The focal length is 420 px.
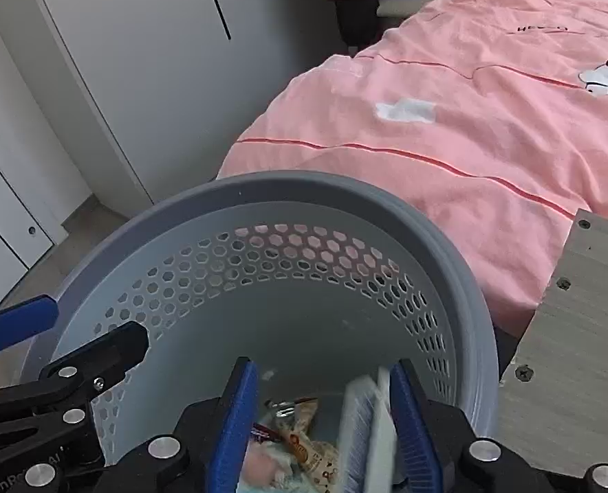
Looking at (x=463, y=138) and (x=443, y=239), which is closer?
(x=443, y=239)

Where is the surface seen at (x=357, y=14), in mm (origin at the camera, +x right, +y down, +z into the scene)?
(163, -742, 1193)

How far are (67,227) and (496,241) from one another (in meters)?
1.684

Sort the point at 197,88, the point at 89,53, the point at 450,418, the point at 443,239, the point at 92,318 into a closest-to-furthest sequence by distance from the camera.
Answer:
the point at 450,418 < the point at 443,239 < the point at 92,318 < the point at 89,53 < the point at 197,88

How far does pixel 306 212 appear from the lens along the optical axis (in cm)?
26.4

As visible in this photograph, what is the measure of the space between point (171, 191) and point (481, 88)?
3.446ft

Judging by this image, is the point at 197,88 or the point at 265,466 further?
the point at 197,88

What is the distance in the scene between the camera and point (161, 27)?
3.486 ft

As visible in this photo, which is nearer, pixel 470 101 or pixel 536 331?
pixel 536 331

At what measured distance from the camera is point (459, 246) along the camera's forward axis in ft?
1.108

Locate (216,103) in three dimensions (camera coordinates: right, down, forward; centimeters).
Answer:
(-28.8, -47.2, 131.9)

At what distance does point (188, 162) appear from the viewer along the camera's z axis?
1311 mm

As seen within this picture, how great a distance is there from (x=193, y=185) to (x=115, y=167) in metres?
0.273

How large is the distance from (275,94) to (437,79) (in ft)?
3.548

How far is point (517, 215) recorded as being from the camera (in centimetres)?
33.3

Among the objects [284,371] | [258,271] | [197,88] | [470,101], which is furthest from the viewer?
[197,88]

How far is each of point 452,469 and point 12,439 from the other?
0.378 ft

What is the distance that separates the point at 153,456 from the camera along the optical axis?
0.242ft

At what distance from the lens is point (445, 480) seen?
0.227 feet

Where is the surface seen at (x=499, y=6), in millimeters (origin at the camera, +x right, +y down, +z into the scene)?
(403, -512, 717)

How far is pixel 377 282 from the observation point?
26.2cm

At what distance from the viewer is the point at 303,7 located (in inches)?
56.31

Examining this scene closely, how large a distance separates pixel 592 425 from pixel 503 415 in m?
0.042
